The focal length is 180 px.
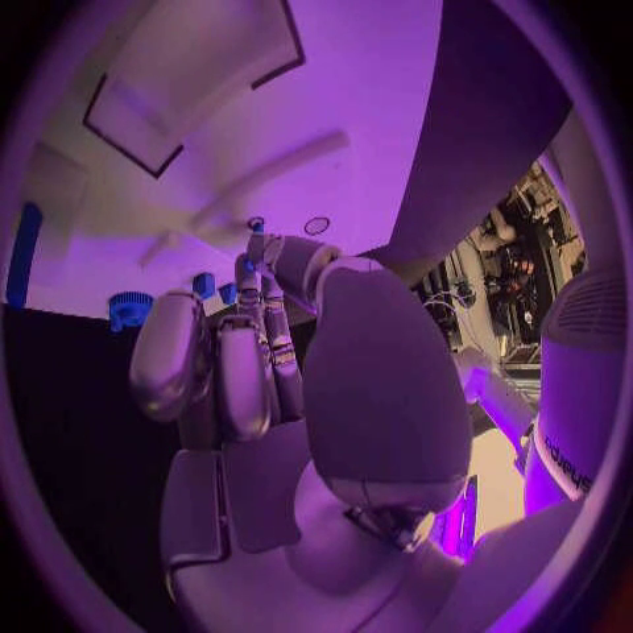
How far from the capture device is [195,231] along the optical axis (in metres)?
0.104

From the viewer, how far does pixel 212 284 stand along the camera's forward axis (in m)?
0.154

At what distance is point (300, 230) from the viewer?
13.8 centimetres

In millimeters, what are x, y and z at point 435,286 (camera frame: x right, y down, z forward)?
(417, -80, 505)

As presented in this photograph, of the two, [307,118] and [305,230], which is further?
[305,230]

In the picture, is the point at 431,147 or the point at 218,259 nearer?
the point at 431,147

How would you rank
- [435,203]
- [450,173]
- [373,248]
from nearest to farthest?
[450,173], [435,203], [373,248]

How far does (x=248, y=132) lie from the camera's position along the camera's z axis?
0.063 meters

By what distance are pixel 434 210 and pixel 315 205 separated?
0.491ft

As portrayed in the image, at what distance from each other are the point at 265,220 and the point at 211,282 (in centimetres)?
7.8

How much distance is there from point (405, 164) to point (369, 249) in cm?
12.3

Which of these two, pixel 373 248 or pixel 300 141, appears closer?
pixel 300 141

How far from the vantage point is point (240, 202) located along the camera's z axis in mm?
94

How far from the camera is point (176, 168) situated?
63mm

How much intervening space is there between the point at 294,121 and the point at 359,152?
0.043 meters

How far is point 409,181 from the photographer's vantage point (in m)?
0.116

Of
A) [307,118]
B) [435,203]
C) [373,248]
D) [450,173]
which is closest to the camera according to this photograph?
[307,118]

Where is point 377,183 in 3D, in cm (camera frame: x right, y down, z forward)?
(5.0, -8.0, 11.4)

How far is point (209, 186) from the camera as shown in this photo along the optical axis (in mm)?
82

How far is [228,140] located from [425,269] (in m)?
0.478

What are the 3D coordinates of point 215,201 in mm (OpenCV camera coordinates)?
(-59, -57, 92)

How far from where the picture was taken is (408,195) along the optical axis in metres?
0.133

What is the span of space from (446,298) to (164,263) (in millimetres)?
691
